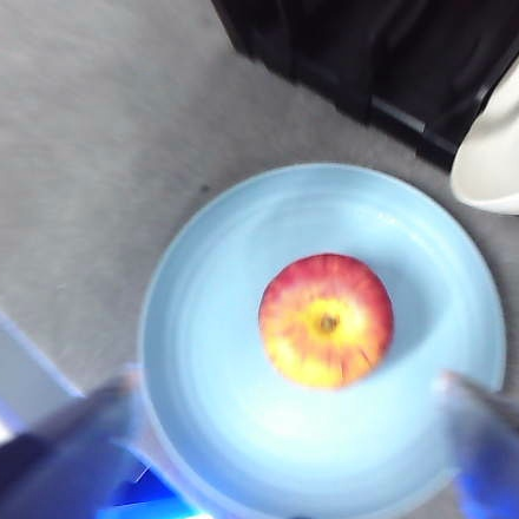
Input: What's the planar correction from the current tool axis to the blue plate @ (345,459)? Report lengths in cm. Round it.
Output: 3 cm right; 12 cm down
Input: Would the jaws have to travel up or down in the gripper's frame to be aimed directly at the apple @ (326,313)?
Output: down
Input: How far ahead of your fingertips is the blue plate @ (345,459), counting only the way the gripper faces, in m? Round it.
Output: 0.12 m
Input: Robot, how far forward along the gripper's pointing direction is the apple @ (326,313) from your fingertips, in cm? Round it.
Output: 11 cm
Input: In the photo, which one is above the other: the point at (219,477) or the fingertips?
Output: the fingertips
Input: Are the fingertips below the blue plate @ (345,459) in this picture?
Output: no
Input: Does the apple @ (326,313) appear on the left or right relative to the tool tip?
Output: right
